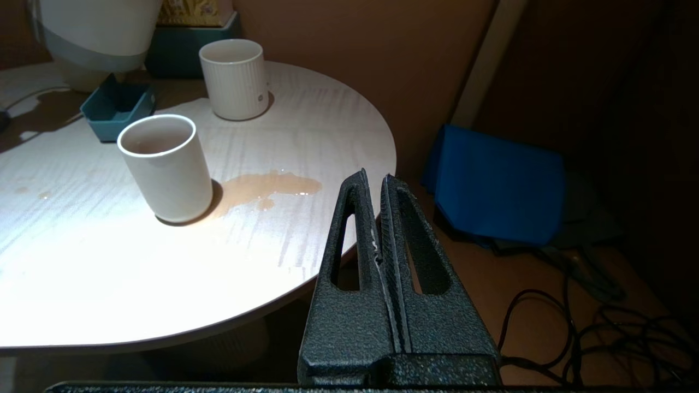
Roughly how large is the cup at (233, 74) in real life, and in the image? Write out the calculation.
True size ≈ 12.9 cm
Endpoints: (229, 39), (239, 119)
Size in pixels = √((239 − 229)² + (119 − 39)²) = 81 px
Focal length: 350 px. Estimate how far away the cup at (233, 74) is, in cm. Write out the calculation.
Depth = focal length × true size / size in pixels = 350 × 12.9 / 81 = 55.7 cm
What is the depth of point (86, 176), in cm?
44.5
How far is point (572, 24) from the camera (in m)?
0.643
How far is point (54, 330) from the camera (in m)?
0.295
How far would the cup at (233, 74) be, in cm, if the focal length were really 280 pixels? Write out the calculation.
Depth = focal length × true size / size in pixels = 280 × 12.9 / 81 = 44.6 cm
